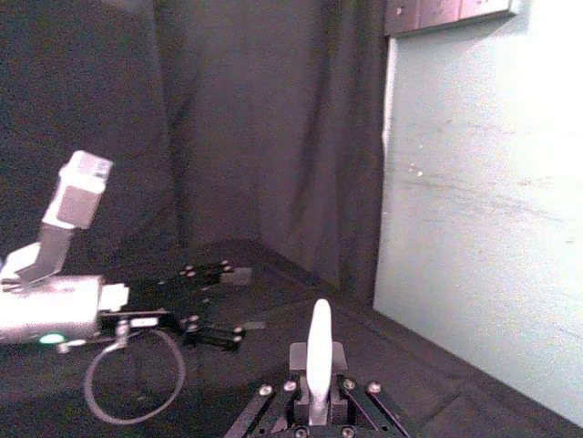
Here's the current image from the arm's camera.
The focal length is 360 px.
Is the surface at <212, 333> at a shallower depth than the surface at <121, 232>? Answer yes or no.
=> Yes.
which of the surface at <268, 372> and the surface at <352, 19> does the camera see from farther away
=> surface at <352, 19>
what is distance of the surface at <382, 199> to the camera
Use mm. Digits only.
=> 896
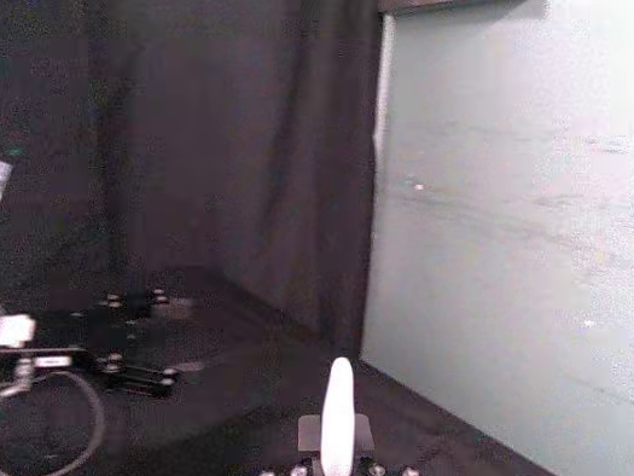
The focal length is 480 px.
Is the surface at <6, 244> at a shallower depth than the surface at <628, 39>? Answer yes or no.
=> No.
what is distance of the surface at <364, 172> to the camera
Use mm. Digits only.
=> 919
